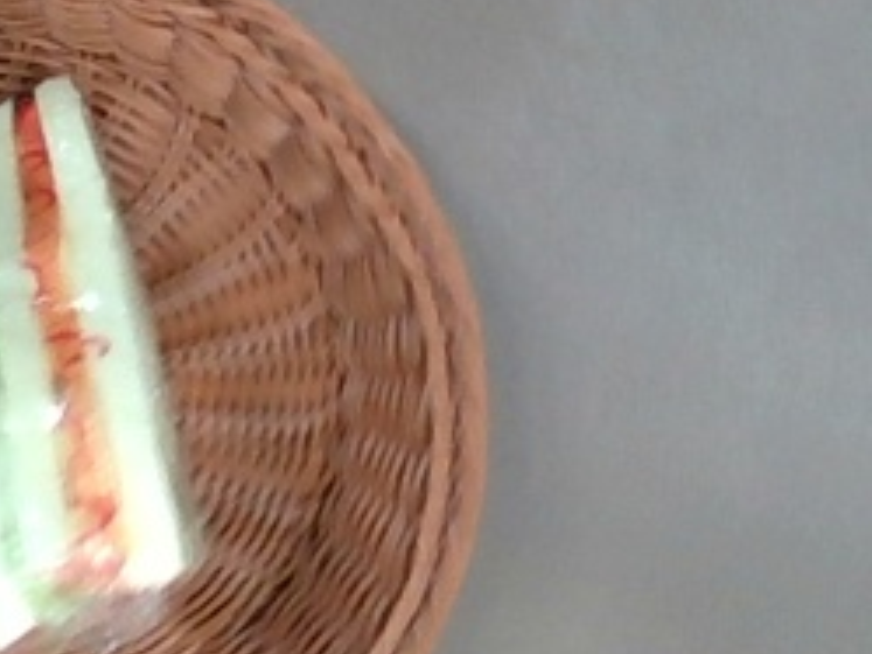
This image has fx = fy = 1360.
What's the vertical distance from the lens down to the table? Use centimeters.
It's 41.5cm up.
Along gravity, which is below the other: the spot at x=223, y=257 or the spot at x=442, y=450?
It's the spot at x=223, y=257.
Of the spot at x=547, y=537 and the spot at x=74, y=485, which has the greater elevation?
It's the spot at x=74, y=485.
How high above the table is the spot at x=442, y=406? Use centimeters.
Its height is 5.9cm.
